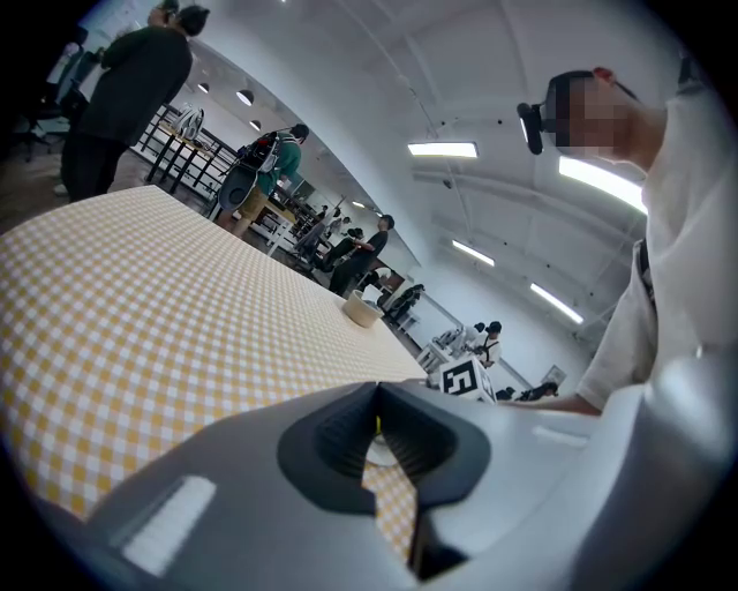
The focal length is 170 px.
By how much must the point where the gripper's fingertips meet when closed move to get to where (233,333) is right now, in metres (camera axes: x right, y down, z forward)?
(-0.224, 0.007, 0.113)

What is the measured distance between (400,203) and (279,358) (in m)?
4.64

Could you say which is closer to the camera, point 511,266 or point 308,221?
point 511,266

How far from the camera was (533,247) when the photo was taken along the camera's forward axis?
2670mm

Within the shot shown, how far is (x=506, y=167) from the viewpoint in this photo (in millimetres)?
1977

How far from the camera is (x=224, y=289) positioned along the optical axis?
10.81 inches

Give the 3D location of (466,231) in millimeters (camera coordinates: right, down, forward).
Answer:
(2429, -1631, 4085)

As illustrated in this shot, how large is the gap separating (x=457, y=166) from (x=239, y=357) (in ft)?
13.32

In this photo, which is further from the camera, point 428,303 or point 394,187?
point 428,303

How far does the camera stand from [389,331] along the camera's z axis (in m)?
0.97

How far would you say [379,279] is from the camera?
18.410ft

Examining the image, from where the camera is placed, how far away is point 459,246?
12.806 ft

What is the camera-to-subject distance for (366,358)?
493 millimetres

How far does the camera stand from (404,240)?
15.782ft

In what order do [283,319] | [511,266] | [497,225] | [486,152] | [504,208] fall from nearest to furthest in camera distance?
[283,319], [486,152], [504,208], [497,225], [511,266]

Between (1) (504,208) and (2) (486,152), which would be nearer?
(2) (486,152)

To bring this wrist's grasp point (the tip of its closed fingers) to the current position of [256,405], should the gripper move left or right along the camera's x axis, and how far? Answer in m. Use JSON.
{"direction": "left", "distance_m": 0.148}

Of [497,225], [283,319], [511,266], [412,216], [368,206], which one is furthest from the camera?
[368,206]

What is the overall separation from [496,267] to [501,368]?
2689 millimetres

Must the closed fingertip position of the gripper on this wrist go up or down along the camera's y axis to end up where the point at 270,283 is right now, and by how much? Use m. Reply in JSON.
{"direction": "up", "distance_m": 0.082}

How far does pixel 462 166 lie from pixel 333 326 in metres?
3.77

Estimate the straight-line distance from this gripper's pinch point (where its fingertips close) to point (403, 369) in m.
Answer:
0.57

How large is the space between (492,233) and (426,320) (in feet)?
9.55

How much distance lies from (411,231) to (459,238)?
142.6cm

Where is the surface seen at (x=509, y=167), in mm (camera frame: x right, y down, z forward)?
(2124, -1974, 1945)

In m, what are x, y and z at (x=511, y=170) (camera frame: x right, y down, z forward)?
(2.159, -1.936, 1.942)

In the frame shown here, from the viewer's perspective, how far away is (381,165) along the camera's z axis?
333.6 cm
